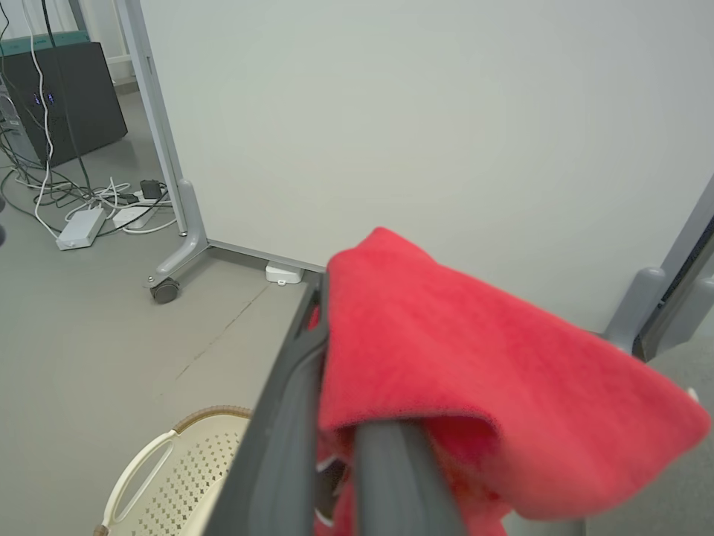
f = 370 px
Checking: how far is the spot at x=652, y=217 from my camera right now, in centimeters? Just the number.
54.8
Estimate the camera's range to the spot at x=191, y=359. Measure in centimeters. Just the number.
71.3
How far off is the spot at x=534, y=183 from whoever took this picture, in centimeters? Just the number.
58.0
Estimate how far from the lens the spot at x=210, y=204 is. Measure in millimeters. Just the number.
856
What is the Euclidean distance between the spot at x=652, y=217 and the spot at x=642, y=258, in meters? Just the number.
0.074
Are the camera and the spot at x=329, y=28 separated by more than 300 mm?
Yes.
